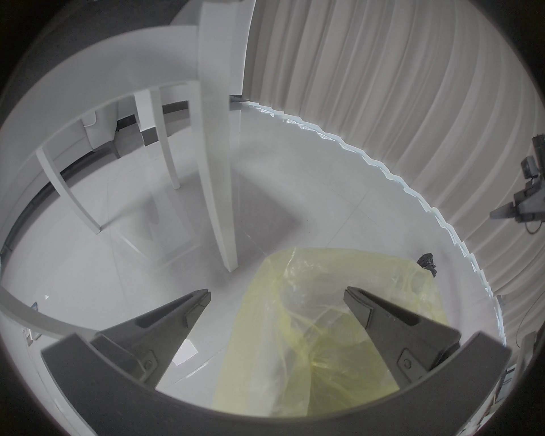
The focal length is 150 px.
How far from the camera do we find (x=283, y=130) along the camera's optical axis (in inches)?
39.34

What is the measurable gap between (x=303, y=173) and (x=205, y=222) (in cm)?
47.8

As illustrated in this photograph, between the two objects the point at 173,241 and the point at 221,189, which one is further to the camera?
the point at 173,241

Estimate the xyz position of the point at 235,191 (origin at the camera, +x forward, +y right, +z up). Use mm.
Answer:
(512, -134, 96)

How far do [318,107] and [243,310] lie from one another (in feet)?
4.81

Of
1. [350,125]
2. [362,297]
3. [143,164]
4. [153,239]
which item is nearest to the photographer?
[362,297]

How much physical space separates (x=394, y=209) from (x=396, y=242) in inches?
9.78

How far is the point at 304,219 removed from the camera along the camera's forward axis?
0.48m

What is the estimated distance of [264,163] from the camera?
659 mm

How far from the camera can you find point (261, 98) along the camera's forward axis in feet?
4.33

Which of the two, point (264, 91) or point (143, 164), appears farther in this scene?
point (264, 91)

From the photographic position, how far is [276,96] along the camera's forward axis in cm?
118.8

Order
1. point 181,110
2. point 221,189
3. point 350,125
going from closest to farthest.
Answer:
point 221,189 → point 350,125 → point 181,110

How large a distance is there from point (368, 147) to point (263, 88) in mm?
1200

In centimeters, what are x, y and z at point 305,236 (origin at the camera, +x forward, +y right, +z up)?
(44.2, 10.1, -5.4)

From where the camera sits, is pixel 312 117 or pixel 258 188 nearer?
pixel 258 188

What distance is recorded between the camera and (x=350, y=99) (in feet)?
2.78

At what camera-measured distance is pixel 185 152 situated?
24.74 inches

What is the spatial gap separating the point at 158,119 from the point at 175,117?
43.27 inches

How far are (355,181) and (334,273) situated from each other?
1.836ft

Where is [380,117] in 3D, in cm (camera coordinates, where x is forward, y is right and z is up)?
(78.0, 78.5, 73.3)

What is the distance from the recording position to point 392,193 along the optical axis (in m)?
0.74

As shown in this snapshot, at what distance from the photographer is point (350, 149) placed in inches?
40.93
